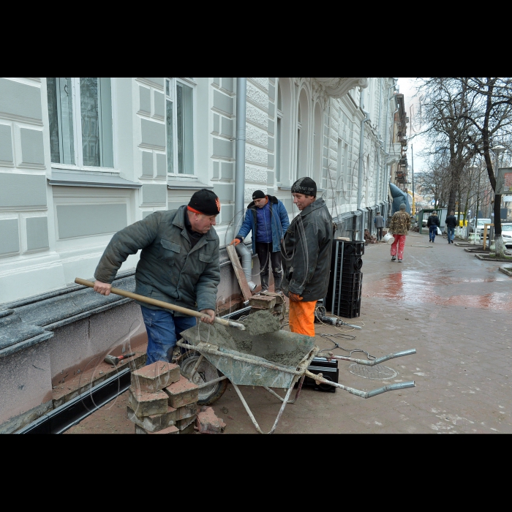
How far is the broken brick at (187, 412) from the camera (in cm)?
289.3
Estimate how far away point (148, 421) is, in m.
2.779
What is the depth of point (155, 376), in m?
2.854
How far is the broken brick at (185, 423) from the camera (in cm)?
290.0
